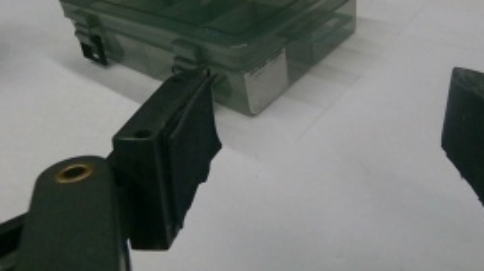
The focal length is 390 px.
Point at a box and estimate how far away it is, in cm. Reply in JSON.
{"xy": [249, 18], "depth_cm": 23.7}
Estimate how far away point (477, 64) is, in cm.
24.9
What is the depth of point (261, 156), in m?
0.197
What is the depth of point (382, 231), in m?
0.156
